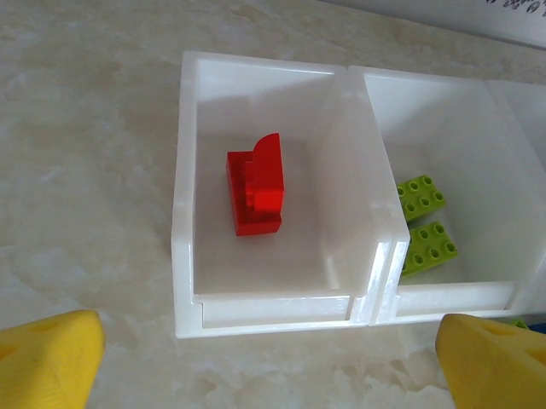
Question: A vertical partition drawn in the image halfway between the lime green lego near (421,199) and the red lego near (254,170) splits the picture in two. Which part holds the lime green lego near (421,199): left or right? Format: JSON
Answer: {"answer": "right"}

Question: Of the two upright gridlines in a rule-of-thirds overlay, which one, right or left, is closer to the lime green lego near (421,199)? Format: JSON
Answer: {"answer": "right"}

